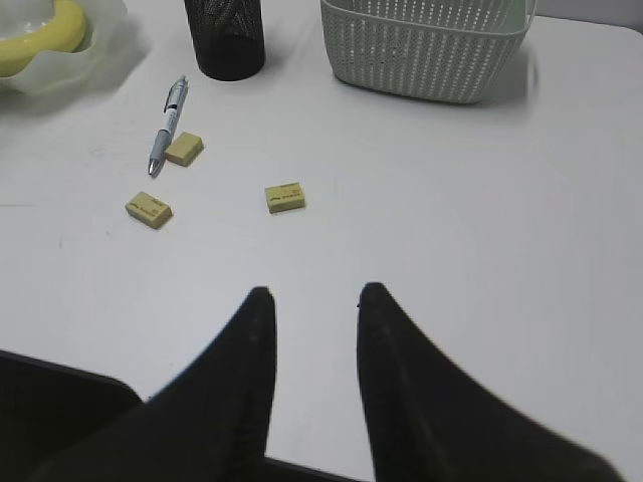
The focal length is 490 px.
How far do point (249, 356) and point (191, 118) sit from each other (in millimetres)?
449

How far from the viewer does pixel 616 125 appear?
497 mm

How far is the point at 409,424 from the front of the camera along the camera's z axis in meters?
0.071

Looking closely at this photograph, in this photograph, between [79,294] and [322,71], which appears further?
[322,71]

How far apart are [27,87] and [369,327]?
52.2 cm

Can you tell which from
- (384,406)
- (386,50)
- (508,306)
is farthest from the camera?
(386,50)

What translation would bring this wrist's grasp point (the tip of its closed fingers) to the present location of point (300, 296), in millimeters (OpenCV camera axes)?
(-16, 31, 255)

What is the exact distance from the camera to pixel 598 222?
422 mm

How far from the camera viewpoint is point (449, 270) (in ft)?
1.283

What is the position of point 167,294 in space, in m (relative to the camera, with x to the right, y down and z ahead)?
(-0.119, 0.055, 0.376)

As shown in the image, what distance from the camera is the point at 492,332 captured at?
0.359 m

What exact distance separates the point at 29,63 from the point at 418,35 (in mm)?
365

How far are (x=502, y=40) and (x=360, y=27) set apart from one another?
0.129 meters

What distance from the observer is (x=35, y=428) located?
31.7cm

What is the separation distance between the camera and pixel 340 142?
481mm

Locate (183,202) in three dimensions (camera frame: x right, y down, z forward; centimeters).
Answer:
(-12.2, -1.8, 43.2)

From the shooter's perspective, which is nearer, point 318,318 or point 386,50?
point 318,318

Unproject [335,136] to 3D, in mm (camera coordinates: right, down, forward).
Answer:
(12, -85, 486)

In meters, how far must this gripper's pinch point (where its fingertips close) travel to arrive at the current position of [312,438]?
0.223

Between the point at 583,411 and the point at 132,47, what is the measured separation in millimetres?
563

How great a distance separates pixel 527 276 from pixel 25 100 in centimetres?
51.1

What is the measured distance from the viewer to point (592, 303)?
374 millimetres

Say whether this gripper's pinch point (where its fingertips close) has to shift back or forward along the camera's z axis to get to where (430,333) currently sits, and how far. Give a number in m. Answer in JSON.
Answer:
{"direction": "forward", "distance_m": 0.237}

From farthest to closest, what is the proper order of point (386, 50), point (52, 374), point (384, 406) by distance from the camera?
point (386, 50)
point (52, 374)
point (384, 406)

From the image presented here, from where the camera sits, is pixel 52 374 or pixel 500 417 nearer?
pixel 500 417

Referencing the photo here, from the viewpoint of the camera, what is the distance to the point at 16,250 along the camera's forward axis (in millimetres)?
400

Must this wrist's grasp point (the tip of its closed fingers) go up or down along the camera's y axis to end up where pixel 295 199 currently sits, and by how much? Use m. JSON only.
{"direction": "up", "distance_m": 0.045}
